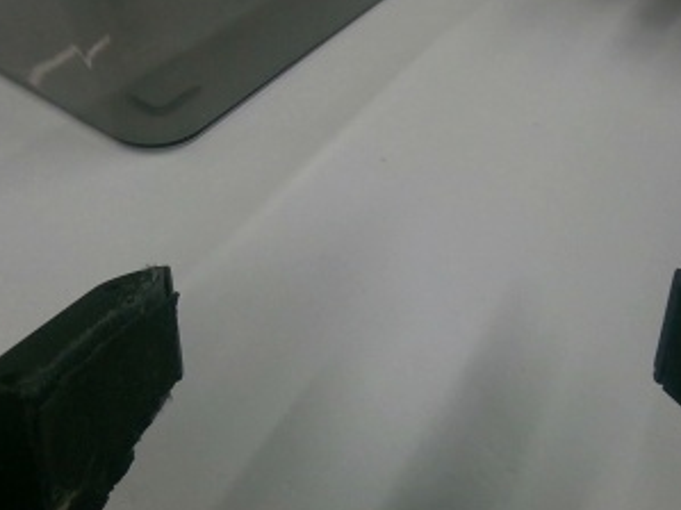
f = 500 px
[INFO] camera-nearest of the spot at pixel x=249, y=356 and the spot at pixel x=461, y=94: The spot at pixel x=249, y=356
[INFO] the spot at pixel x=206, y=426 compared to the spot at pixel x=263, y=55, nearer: The spot at pixel x=206, y=426
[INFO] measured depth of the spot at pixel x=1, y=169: 17.8 cm
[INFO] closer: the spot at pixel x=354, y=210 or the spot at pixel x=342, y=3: The spot at pixel x=354, y=210
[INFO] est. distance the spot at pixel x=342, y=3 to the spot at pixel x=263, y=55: 6.4 cm
